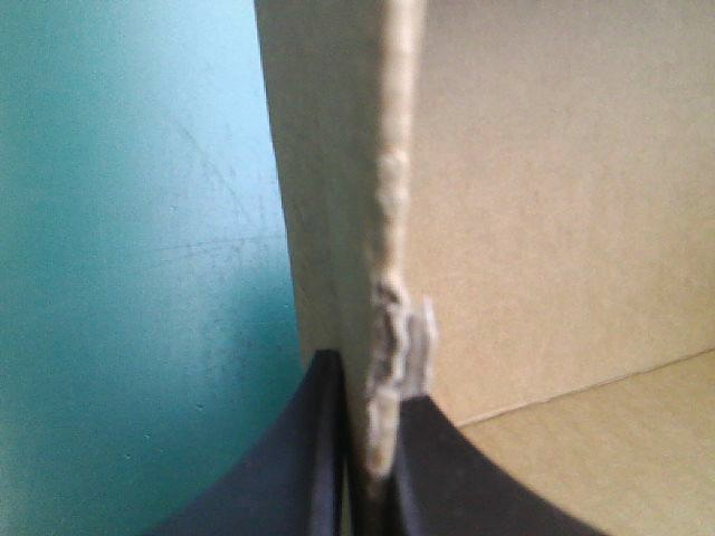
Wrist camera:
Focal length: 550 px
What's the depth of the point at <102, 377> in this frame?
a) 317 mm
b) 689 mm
a

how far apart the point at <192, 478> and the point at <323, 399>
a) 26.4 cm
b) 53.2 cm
a

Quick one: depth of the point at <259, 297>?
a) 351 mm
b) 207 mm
a

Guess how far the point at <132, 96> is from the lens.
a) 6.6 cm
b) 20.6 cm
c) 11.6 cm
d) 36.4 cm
d

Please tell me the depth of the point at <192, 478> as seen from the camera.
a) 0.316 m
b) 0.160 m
a

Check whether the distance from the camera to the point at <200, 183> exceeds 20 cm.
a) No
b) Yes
b

